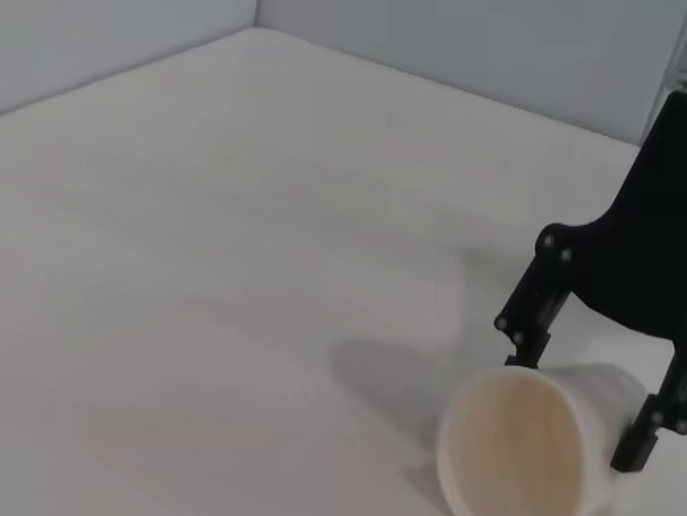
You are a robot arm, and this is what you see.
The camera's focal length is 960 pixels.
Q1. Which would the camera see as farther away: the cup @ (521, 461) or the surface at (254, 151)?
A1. the surface at (254, 151)

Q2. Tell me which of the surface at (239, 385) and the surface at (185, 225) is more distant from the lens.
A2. the surface at (185, 225)

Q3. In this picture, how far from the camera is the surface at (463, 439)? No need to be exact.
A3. 16 inches

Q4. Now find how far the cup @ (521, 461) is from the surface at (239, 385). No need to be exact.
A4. 5 inches

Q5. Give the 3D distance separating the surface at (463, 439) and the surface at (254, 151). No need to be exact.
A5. 13 inches

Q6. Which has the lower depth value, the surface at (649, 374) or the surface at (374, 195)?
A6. the surface at (649, 374)

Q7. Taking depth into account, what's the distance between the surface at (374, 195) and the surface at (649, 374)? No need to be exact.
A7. 9 inches

